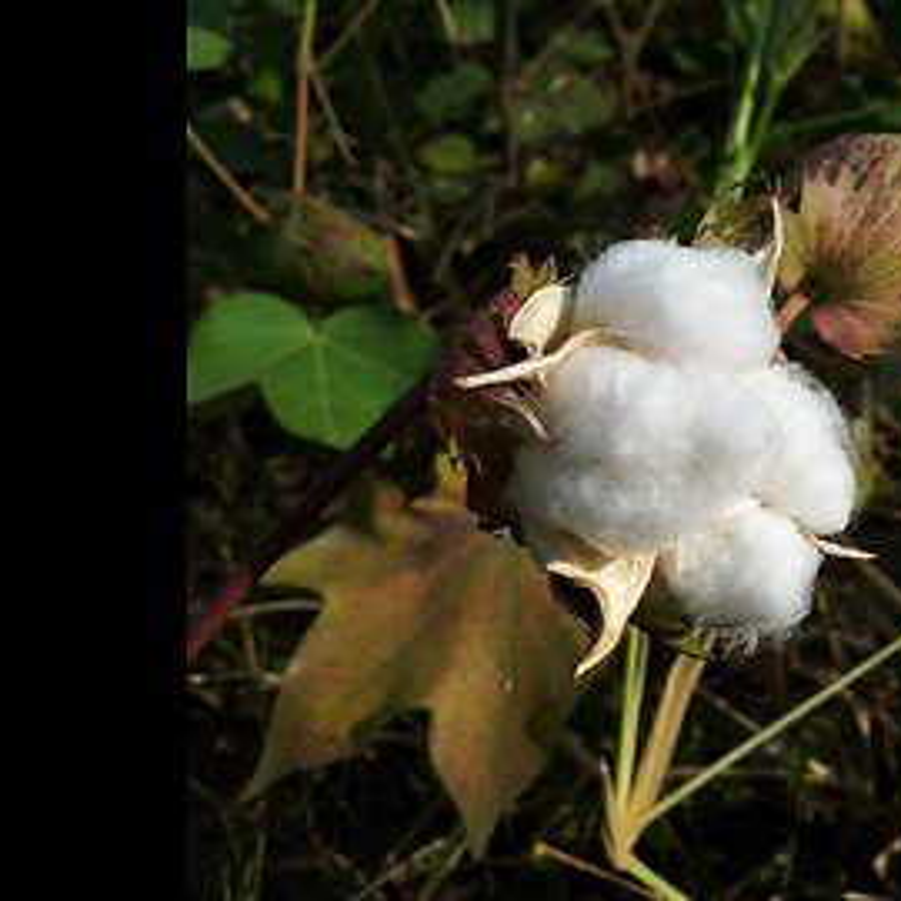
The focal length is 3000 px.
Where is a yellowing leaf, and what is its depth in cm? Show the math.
Pixel: (425, 652)
Endpoints: (318, 538), (538, 769)
Apparent span = √((538 - 318)² + (769 - 538)²) = 319 px
Physical span ≈ 7.8 cm
Distance from the camera = focal length × physical span / apparent span = 3000 × 7.8 / 319 = 73.4 cm
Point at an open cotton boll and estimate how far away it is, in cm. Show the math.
Pixel: (639, 452)
Endpoints: (515, 468), (772, 428)
Apparent span = √((772 - 515)² + (468 - 428)²) = 260 px
Physical span ≈ 4.8 cm
Distance from the camera = focal length × physical span / apparent span = 3000 × 4.8 / 260 = 55.4 cm
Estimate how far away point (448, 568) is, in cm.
75.0
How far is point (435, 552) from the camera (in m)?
0.753
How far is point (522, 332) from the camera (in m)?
0.568
